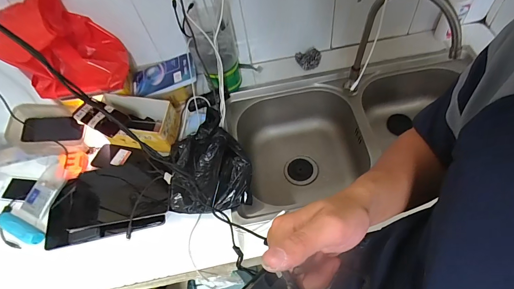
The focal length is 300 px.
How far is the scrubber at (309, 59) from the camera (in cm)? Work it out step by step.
Edges: (294, 58), (321, 58)
True span ≈ 8.0 cm
Span in the image = 321 − 294 = 27 px
Depth = focal length × true span / span in the image = 300 × 8.0 / 27 = 88.9 cm
